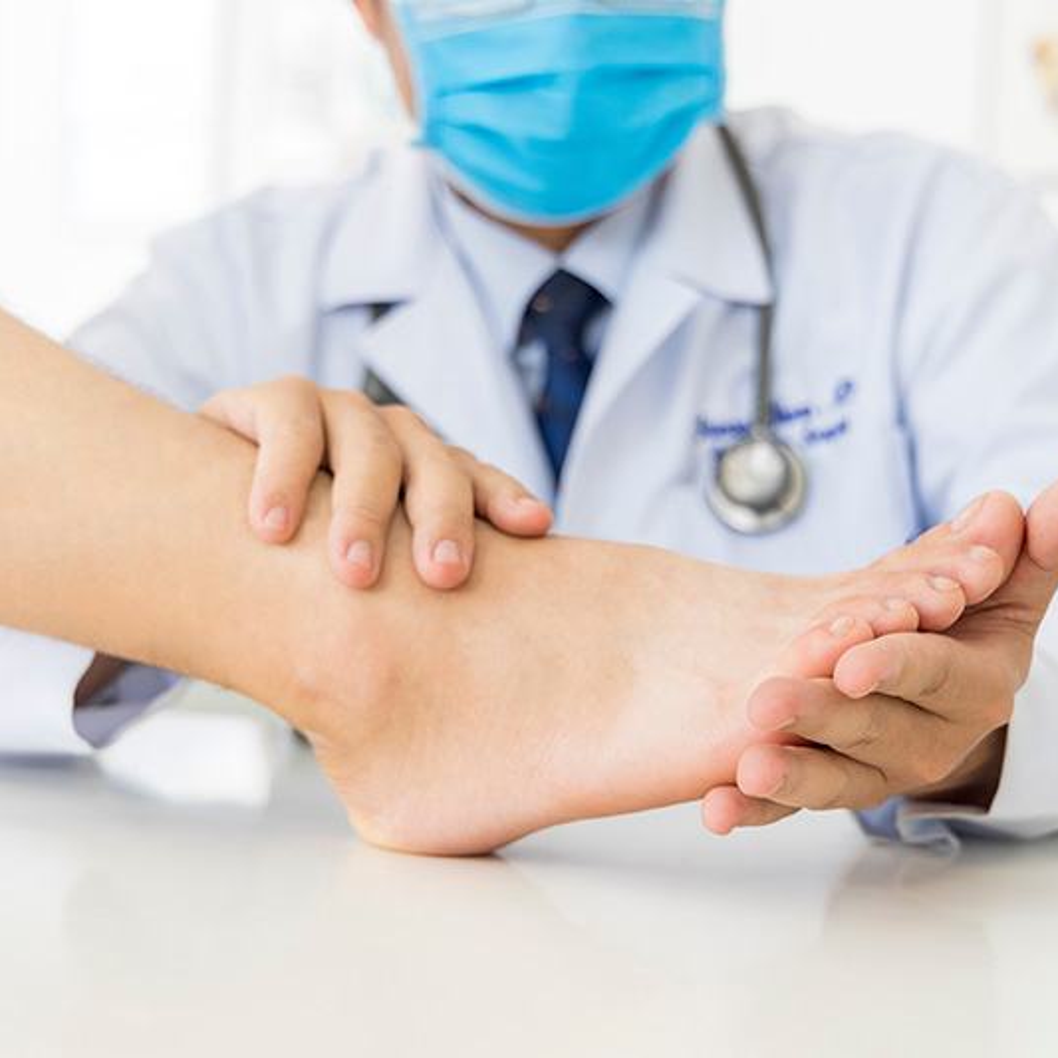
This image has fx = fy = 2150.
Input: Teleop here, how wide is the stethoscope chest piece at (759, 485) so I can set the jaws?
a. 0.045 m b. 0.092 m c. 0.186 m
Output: a.
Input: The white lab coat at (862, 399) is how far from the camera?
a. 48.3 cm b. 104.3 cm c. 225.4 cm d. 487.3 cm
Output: b.
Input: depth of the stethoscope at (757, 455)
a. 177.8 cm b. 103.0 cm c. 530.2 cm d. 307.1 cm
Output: b.
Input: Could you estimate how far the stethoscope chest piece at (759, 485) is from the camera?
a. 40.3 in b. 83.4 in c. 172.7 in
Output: a.
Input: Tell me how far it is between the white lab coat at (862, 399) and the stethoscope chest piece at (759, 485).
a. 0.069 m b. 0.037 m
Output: a.
